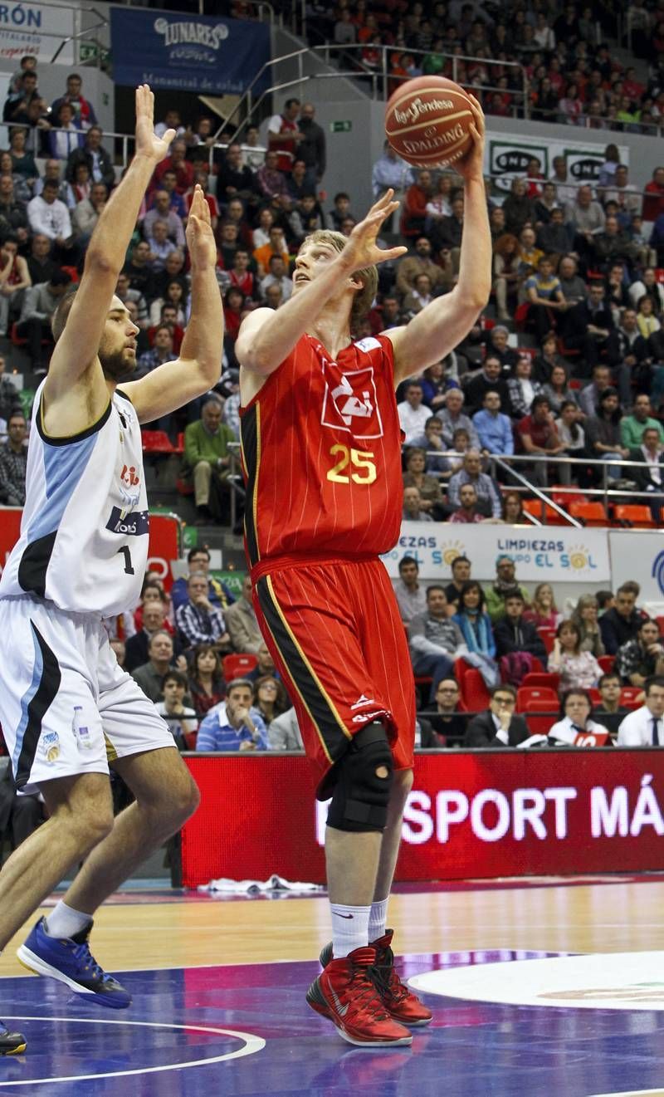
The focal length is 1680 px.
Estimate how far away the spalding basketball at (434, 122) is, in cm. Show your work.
Edge pixels: (428, 76), (428, 168)
Physical size ~ 29.9 cm
Apparent size = 168 - 76 = 92 px
Depth = focal length * physical size / apparent size = 1680 * 29.9 / 92 = 546.0 cm
